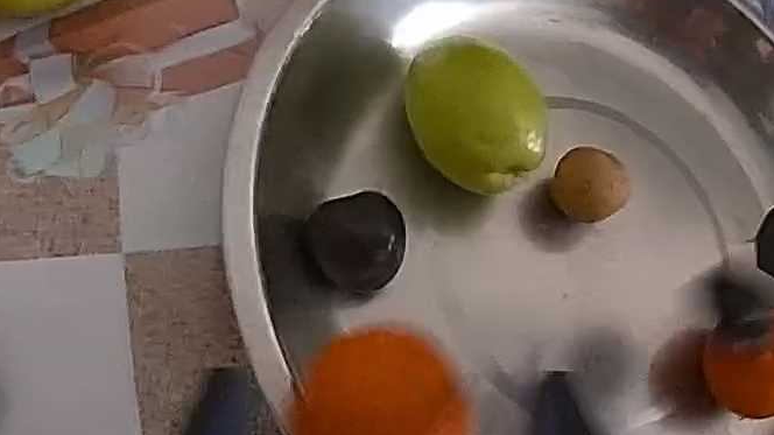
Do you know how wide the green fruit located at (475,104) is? 3.7 cm.
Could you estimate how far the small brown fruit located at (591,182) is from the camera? 20.7 cm.
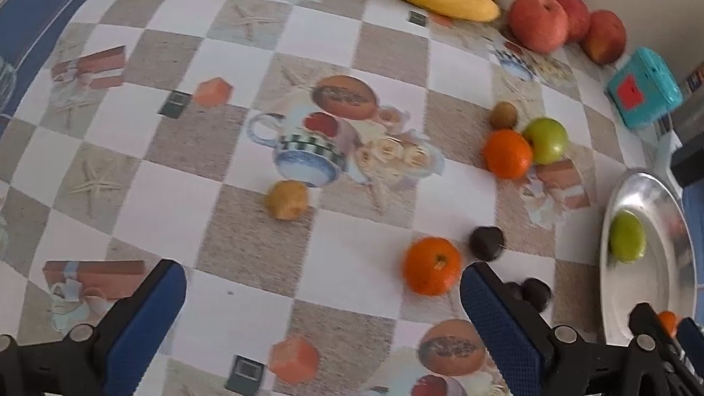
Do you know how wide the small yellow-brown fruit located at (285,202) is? 2.6 cm.
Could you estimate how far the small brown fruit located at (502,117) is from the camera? 24.0 cm.
